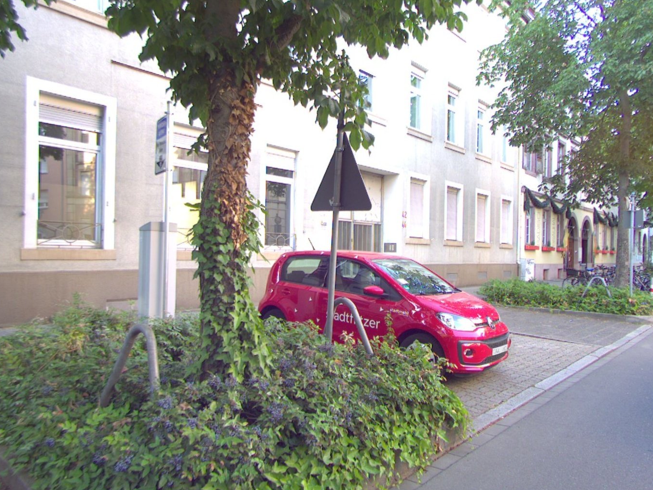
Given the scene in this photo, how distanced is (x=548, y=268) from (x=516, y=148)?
7.40m

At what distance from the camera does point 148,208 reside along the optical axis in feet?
116

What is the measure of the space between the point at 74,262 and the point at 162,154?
19.9 feet

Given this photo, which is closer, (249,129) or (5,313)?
(249,129)

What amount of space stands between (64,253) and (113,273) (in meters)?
0.87

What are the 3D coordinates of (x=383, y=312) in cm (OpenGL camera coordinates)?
(70, -79, -586)

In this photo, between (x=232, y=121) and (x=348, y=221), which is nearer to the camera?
(x=232, y=121)

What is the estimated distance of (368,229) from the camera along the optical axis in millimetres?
16002

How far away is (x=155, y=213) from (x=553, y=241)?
2644cm

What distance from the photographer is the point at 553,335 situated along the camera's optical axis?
8.91m

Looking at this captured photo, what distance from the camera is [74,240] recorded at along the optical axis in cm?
812

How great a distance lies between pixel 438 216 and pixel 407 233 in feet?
6.75

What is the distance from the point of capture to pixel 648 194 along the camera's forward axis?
27.1 m

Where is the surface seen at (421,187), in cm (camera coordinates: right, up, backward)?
(322, 188, -1647)

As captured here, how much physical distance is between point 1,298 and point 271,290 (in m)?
4.13

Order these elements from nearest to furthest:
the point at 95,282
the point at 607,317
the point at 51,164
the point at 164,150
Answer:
the point at 95,282, the point at 607,317, the point at 164,150, the point at 51,164

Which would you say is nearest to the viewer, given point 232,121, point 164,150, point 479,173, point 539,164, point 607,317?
point 232,121

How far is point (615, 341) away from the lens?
8.62m

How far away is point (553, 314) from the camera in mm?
11551

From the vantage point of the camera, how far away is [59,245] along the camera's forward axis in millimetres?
7974

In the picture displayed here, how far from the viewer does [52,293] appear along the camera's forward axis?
7695mm

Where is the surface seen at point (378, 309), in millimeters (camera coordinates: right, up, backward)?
(633, -768, -5905)

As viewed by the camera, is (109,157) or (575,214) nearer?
(109,157)
